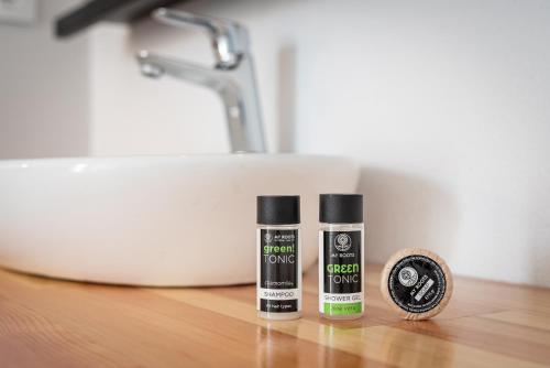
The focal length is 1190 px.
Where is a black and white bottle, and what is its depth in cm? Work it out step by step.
Location: (278, 257)
Opposite edges: (278, 195), (278, 318)
Apparent size = 318 - 195 = 123 px
Actual size ≈ 7.9 cm
Distance = focal length · actual size / apparent size = 1190 · 7.9 / 123 = 76.4 cm
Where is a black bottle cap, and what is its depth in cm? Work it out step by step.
Location: (278, 209)
Opposite edges: (257, 209), (299, 208)
Apparent size = √((299 - 257)² + (209 - 208)²) = 42 px
Actual size ≈ 2.7 cm
Distance = focal length · actual size / apparent size = 1190 · 2.7 / 42 = 76.5 cm
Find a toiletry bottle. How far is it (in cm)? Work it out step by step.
Location: (341, 256)
Opposite edges: (341, 194), (341, 318)
Apparent size = 318 - 194 = 124 px
Actual size ≈ 8.0 cm
Distance = focal length · actual size / apparent size = 1190 · 8.0 / 124 = 76.8 cm
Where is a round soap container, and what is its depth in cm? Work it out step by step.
Location: (416, 283)
Opposite edges: (389, 258), (443, 309)
Apparent size = √((443 - 389)² + (309 - 258)²) = 74 px
Actual size ≈ 4.7 cm
Distance = focal length · actual size / apparent size = 1190 · 4.7 / 74 = 75.6 cm
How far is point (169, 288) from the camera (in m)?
0.926
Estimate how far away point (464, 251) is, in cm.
94.4
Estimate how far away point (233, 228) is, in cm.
90.0
